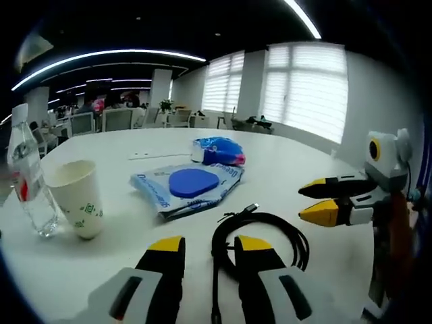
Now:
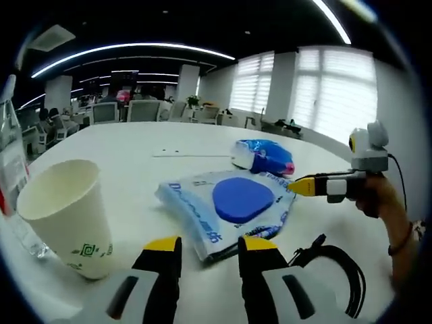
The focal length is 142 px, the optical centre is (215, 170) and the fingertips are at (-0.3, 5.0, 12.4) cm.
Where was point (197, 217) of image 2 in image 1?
[155, 193]
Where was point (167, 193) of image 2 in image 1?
[136, 181]
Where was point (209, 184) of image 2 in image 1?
[167, 174]
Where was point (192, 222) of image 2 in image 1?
[151, 195]
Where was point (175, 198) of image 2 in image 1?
[141, 183]
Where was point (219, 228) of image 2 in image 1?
[169, 200]
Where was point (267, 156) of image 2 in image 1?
[218, 151]
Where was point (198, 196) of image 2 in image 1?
[158, 182]
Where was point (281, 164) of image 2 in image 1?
[231, 156]
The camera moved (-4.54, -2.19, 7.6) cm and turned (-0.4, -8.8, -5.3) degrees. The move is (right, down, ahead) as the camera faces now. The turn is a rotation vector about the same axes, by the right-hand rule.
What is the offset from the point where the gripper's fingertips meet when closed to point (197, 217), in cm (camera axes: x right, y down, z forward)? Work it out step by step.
Match in image 1: (155, 193)
Lens distortion: small
Without the rotation = (155, 193) rotated by (0.4, 8.8, 5.3) degrees = (178, 186)
Parallax in y = 186 − 217 = -31 px
Pixels from centre = 186 − 170 = 16 px
Depth = (focal length × move down − pixels from centre × move ahead) / parallax = (142 × (-2.19) − 16 × 7.6) / (-31) = (-310.98 − 121.6) / (-31) = -432.58 / (-31) = 14.0 cm
Right of the camera ≈ -1.8 cm
Down from the camera ≈ 4.8 cm
From the fingertips = (right, down, depth) − fingertips = (-1.8, 4.8, 14.0) − (-0.3, 5.0, 12.4) = (-1.5, -0.2, 1.6) cm
Would closing now pinch that exact spot? no
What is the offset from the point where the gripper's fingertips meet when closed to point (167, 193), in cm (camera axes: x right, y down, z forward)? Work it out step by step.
Match in image 1: (136, 181)
Lens distortion: large, but it mostly cancels out here
Without the rotation = (136, 181) rotated by (0.4, 8.8, 5.3) degrees = (162, 173)
Parallax in y = 173 − 193 = -20 px
Pixels from centre = 173 − 170 = 3 px
Depth = (focal length × move down − pixels from centre × move ahead) / parallax = (142 × (-2.19) − 3 × 7.6) / (-20) = (-310.98 − 22.8) / (-20) = -333.78 / (-20) = 16.7 cm
Right of the camera ≈ -5.9 cm
Down from the camera ≈ 2.9 cm
From the fingertips = (right, down, depth) − fingertips = (-5.9, 2.9, 16.7) − (-0.3, 5.0, 12.4) = (-5.6, -2.1, 4.3) cm
Would closing now pinch that exact spot? no
